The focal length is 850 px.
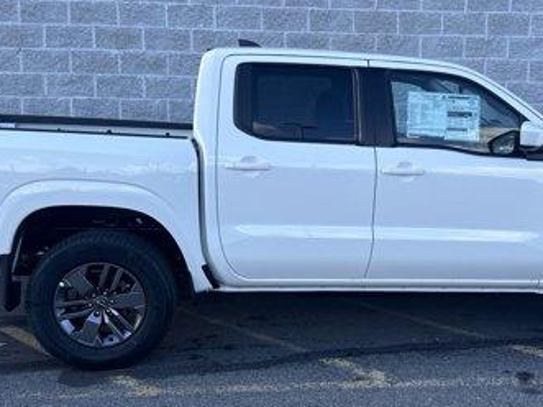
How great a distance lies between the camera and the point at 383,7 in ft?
27.5

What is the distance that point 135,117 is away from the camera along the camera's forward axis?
27.9 feet

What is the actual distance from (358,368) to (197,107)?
74.8 inches

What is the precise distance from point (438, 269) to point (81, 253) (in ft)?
7.17

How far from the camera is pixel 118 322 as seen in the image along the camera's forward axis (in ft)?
17.2

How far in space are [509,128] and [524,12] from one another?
11.6 ft

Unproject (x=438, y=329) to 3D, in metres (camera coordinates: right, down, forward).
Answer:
(1.22, 0.92, 6.14)

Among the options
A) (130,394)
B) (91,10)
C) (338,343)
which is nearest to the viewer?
(130,394)

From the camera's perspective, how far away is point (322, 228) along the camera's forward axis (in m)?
5.28

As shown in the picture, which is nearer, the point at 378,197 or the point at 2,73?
the point at 378,197

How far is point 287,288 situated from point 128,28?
13.1ft

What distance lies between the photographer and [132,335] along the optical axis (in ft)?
17.2

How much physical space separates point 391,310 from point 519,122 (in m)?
2.00

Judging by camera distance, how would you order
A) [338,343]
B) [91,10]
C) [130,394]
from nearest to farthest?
[130,394]
[338,343]
[91,10]

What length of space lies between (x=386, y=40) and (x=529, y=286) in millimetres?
3713

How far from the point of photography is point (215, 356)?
560 cm

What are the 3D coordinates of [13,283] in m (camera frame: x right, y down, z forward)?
(-1.55, 0.48, 5.35)

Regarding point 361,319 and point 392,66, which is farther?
point 361,319

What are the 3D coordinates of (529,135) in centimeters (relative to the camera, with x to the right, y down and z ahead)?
(158, -42, 511)

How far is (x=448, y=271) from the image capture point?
536 centimetres

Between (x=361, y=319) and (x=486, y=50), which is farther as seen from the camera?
(x=486, y=50)

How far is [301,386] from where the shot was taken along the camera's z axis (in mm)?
5027

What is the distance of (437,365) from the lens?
17.5 feet
